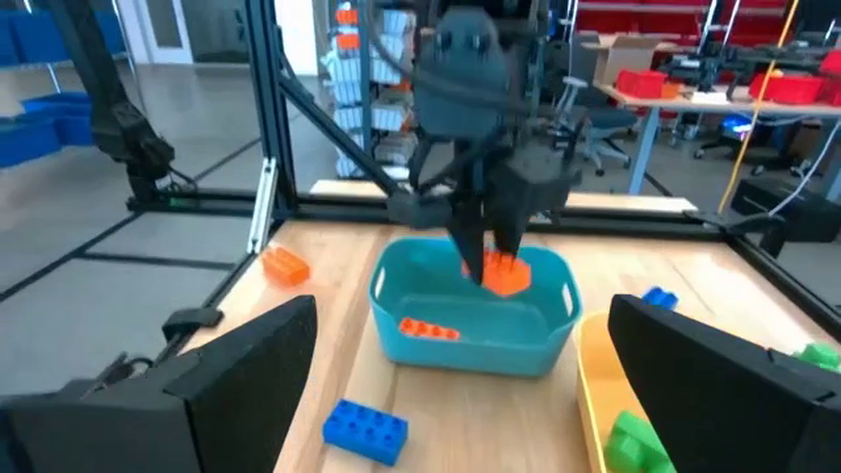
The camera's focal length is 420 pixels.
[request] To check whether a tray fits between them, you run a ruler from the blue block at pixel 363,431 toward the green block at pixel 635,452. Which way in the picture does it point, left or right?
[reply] Right
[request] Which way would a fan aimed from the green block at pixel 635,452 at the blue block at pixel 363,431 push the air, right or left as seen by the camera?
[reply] Left
